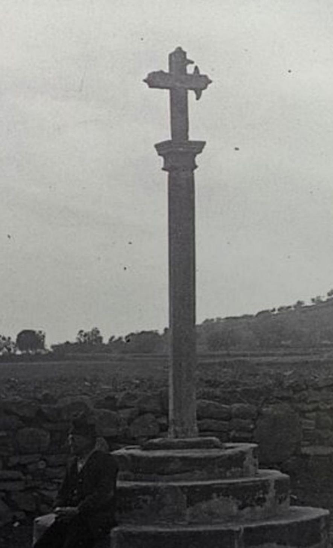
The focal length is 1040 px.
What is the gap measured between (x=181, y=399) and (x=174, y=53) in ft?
9.57

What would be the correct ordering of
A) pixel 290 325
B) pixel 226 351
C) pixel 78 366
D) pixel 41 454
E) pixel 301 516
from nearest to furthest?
1. pixel 301 516
2. pixel 41 454
3. pixel 78 366
4. pixel 226 351
5. pixel 290 325

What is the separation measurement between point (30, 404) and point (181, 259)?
2.50 m

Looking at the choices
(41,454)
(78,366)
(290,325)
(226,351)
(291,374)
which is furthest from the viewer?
(290,325)

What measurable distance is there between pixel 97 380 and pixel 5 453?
4408 mm

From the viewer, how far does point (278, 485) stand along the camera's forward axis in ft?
25.3

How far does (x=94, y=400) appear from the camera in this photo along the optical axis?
10592 millimetres

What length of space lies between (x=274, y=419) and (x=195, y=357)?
2.82 metres

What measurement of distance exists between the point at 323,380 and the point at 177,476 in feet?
14.5

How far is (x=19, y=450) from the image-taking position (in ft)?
32.4

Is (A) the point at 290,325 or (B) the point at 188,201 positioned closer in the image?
(B) the point at 188,201

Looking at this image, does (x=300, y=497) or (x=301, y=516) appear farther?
(x=300, y=497)

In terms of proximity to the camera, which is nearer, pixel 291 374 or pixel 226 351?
pixel 291 374

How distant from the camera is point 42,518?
25.6ft

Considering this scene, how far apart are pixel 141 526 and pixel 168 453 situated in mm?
747

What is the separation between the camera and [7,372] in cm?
1587

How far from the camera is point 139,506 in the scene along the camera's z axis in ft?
24.2

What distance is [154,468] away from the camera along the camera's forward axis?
7.66m

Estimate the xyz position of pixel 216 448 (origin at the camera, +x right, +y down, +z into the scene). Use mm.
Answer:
(393, 1377, 8179)

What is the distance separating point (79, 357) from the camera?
59.1ft

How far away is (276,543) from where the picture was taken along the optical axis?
7.13m

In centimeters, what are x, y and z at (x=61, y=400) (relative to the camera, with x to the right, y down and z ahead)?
(-104, 125, 1026)

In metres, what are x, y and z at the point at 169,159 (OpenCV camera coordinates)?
(0.03, -0.93, 8.53)
